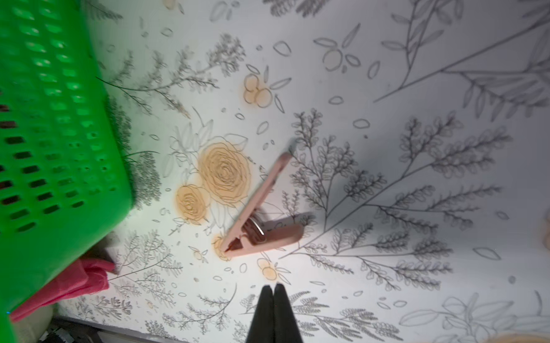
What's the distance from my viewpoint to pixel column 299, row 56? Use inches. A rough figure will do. Somewhere near 4 inches.
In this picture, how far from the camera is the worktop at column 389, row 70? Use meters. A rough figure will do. Roughly 0.09 meters from the viewpoint.
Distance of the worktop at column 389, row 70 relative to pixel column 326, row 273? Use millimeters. My estimate is 105 millimeters.
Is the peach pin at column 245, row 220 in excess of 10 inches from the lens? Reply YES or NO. NO
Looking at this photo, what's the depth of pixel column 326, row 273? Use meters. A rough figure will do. Roughly 0.13 meters.
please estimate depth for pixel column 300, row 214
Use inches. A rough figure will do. Maybe 5 inches.
